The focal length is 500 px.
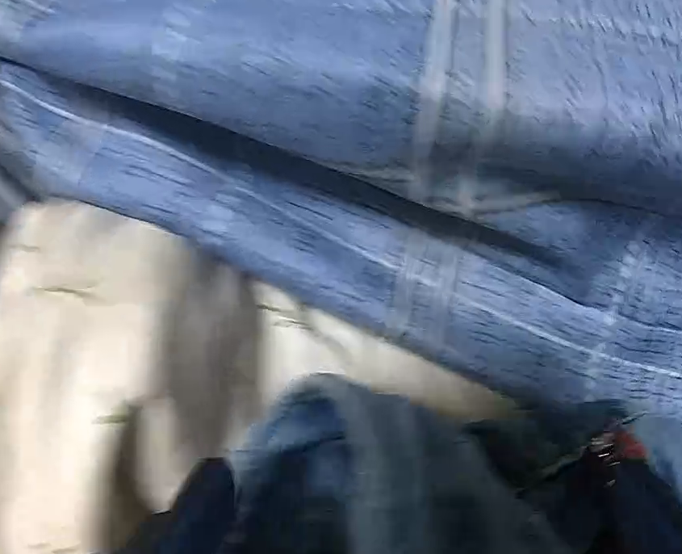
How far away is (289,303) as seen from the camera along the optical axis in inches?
7.88

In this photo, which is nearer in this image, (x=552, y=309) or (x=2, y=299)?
(x=2, y=299)

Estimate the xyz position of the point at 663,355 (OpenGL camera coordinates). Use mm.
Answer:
(139, -32, -181)

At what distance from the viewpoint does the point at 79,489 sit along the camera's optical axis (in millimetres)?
118

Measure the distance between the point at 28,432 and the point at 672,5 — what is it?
254mm

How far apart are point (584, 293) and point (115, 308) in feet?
0.576

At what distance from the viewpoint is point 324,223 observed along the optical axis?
193 millimetres

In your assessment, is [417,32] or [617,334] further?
[617,334]

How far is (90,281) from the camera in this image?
0.132 metres

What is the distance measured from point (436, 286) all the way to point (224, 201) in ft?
0.289

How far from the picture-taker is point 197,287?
0.144 meters

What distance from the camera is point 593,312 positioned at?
0.190 metres

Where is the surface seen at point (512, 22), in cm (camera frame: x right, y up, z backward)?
(5.1, 8.3, -13.7)

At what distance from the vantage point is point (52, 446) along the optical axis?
119mm

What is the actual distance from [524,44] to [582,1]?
3.4 centimetres

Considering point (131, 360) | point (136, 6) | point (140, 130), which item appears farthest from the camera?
point (140, 130)

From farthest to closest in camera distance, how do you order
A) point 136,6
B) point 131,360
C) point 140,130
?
point 140,130 → point 136,6 → point 131,360

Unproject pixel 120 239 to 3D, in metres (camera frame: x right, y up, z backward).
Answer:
(-0.067, 0.012, -0.140)

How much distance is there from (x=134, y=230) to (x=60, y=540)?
0.317 ft

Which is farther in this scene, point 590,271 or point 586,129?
point 590,271

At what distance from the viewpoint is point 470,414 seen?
0.585 feet

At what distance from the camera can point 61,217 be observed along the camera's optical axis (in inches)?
5.75

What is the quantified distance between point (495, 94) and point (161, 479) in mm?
153
